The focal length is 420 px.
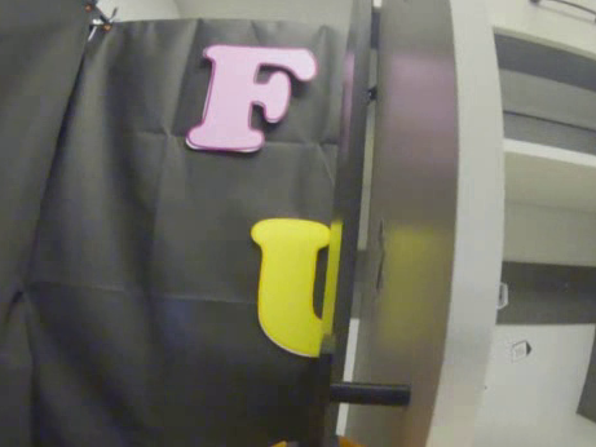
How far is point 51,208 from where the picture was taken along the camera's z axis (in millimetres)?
595

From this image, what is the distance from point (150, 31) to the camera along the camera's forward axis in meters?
0.632

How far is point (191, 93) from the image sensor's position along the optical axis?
0.632 meters

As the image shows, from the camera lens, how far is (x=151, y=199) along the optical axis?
608 millimetres

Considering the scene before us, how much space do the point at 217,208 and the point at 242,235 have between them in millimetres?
60

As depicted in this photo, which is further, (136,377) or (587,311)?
(136,377)

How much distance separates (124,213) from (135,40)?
35.4 cm

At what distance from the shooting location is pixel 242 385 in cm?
59.4

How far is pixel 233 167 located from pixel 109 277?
275mm

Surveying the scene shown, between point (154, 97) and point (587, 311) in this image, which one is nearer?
point (587, 311)

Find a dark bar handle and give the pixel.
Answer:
(372, 395)

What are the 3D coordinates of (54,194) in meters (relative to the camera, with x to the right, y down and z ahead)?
(-0.401, -0.058, 0.597)

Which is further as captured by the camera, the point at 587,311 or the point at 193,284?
the point at 193,284

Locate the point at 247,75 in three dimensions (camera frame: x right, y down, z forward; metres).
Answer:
(-0.083, -0.275, 0.633)

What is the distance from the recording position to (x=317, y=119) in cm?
63.6

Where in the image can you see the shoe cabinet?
[581, 177]

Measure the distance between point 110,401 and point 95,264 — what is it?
0.850 feet

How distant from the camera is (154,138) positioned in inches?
24.28

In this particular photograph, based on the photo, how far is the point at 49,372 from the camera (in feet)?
1.869
